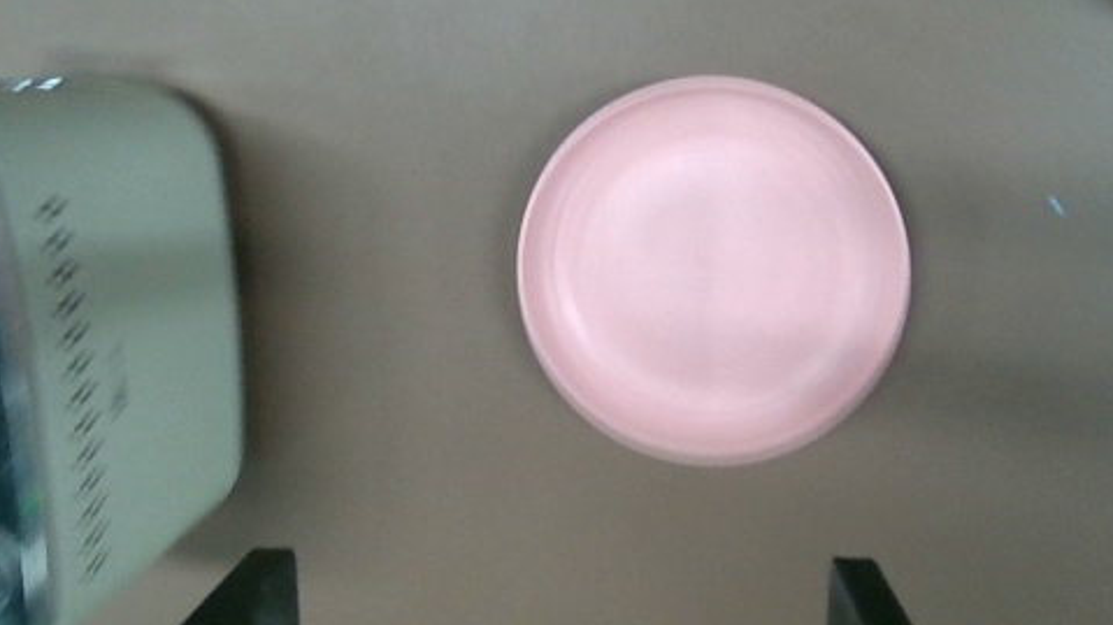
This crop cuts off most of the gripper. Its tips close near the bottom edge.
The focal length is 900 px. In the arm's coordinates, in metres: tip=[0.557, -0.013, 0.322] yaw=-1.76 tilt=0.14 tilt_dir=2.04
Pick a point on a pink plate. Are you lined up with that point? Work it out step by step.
Pink plate: pixel (714, 268)
Spot straight below the gripper: (667, 276)
Gap right in the image ≈ 0.026 m
Gap up in the image ≈ 0.005 m
Image right, in the arm's axes = (cos(yaw), sin(yaw)) = (cos(-1.76), sin(-1.76)) = (-0.188, -0.982)
Image up, in the arm's axes = (-sin(yaw), cos(yaw)) = (0.982, -0.188)
Move = gap right * image right + gap up * image up = 0.026 * (-0.188, -0.982) + 0.005 * (0.982, -0.188) = (0.000, -0.026) m
Goal = tip + move = (0.557, -0.013) + (0.000, -0.026) = (0.557, -0.039) m
Distance to move = sqrt(0.000^2 + (-0.026)^2) = 0.026 m
Lined up (within 0.02 m)? 0.026 >= 0.02, so no
